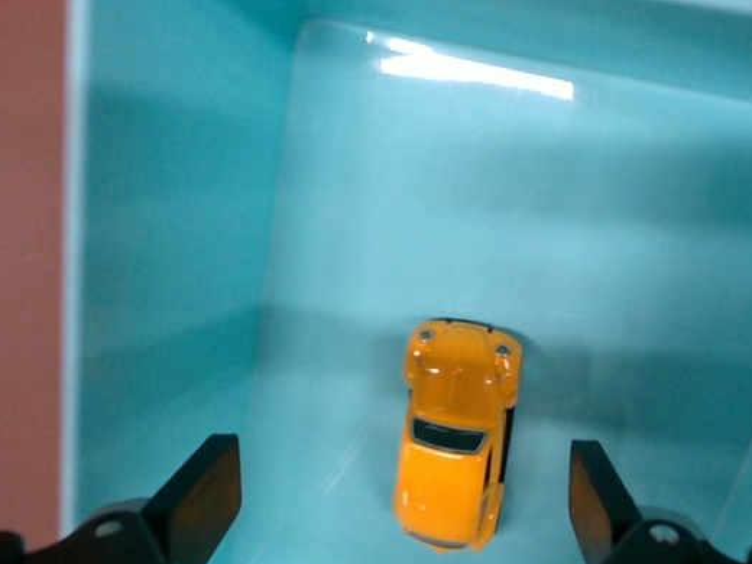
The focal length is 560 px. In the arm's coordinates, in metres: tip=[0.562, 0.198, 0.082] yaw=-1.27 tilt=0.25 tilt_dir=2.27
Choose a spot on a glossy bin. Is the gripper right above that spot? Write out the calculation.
Glossy bin: at (177, 195)
Spot straight below the gripper: (448, 392)
Offset right in the image: about -0.086 m
Offset up in the image: about 0.079 m
Image right, in the arm's axes = (cos(yaw), sin(yaw)) = (cos(-1.27), sin(-1.27)) = (0.296, -0.955)
Image up, in the arm's axes = (-sin(yaw), cos(yaw)) = (0.955, 0.296)
Move = offset right * image right + offset up * image up = -0.086 * (0.296, -0.955) + 0.079 * (0.955, 0.296) = (0.050, 0.106) m
Goal = tip + move = (0.562, 0.198) + (0.050, 0.106) = (0.612, 0.304) m
Distance to move = sqrt(0.050^2 + 0.106^2) = 0.117 m
Lined up (within 0.02 m)? 0.117 >= 0.02, so no
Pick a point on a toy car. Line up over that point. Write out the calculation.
Toy car: at (456, 453)
Spot straight below the gripper: (448, 392)
Offset right in the image: about 0.005 m
Offset up in the image: about -0.021 m
Image right, in the arm's axes = (cos(yaw), sin(yaw)) = (cos(-1.27), sin(-1.27)) = (0.296, -0.955)
Image up, in the arm's axes = (-sin(yaw), cos(yaw)) = (0.955, 0.296)
Move = offset right * image right + offset up * image up = 0.005 * (0.296, -0.955) + (-0.021) * (0.955, 0.296) = (-0.019, -0.011) m
Goal = tip + move = (0.562, 0.198) + (-0.019, -0.011) = (0.543, 0.187) m
Distance to move = sqrt((-0.019)^2 + (-0.011)^2) = 0.022 m
Lined up already (within 0.02 m)? 0.022 >= 0.02, so no
